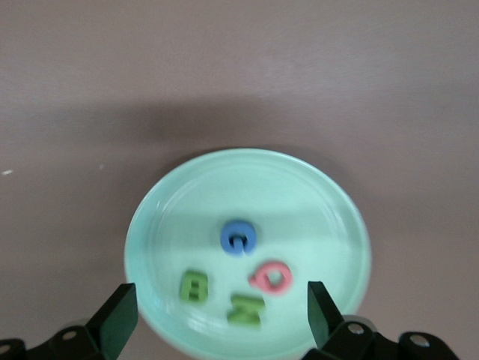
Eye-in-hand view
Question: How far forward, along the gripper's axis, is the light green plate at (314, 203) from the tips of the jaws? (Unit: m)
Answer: 0.081 m

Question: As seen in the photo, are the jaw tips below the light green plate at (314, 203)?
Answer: Yes

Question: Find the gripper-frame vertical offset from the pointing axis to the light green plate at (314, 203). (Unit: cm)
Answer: Up: 3.2 cm

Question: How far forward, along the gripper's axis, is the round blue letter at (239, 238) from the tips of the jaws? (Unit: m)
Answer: 0.087 m

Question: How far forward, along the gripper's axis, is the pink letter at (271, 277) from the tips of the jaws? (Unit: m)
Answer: 0.095 m

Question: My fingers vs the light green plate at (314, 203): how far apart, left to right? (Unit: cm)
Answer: Right: 7.3 cm

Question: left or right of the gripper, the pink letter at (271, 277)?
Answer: Right

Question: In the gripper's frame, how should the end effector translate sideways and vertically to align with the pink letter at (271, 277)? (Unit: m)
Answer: Right: 0.039 m, down: 0.039 m

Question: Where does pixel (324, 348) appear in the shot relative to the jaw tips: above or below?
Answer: Below

